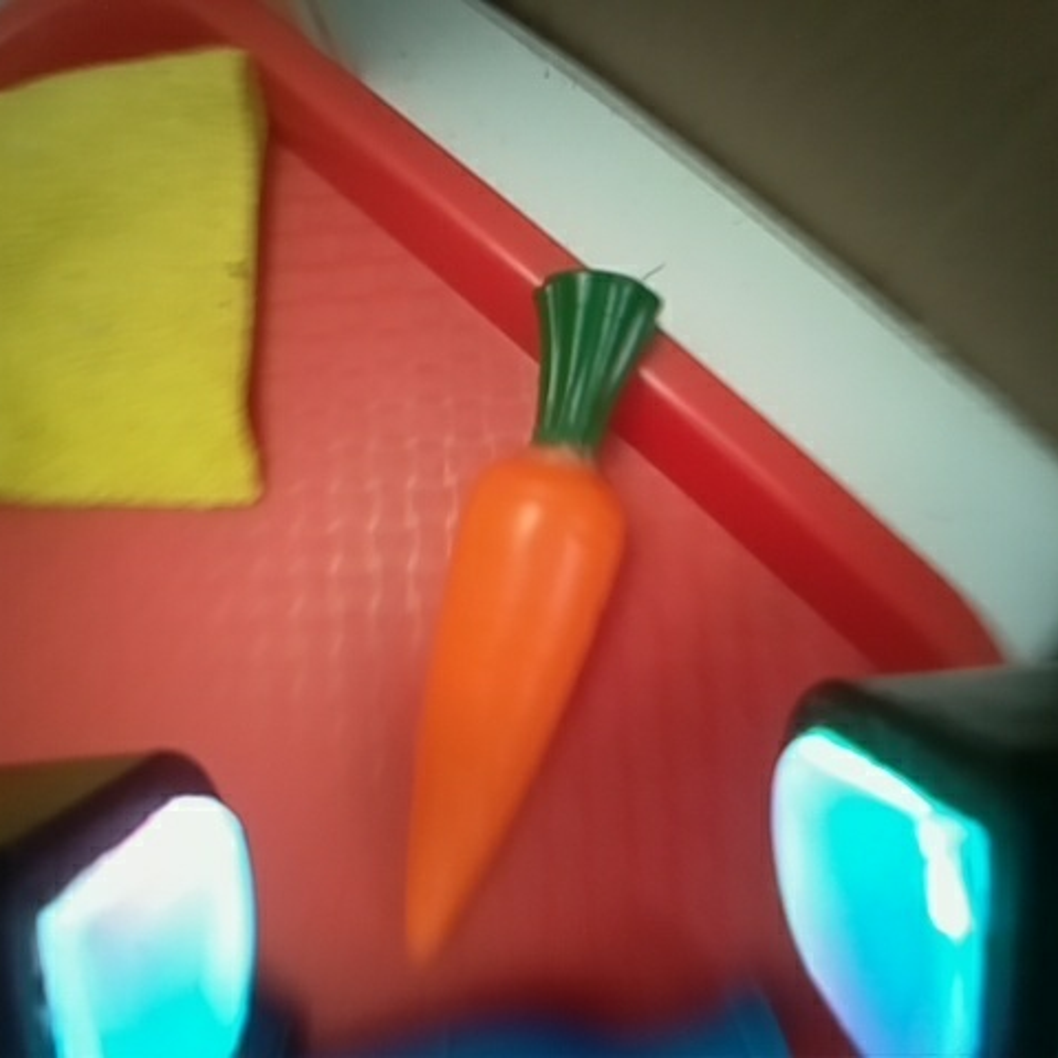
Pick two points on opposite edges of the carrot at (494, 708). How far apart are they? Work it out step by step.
Real size ≈ 14.2 cm
Edge pixels: (426, 959), (612, 275)
Size in pixels = √((612 - 426)² + (959 - 275)²) = 709 px
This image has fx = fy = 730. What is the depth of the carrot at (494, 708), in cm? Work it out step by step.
Depth = focal length · real size / size in pixels = 730 · 14.2 / 709 = 14.6 cm
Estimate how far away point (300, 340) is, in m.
0.160
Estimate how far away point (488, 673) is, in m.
0.139
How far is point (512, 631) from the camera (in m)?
0.137
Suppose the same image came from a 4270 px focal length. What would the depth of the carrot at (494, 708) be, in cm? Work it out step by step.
Depth = focal length · real size / size in pixels = 4270 · 14.2 / 709 = 85.5 cm
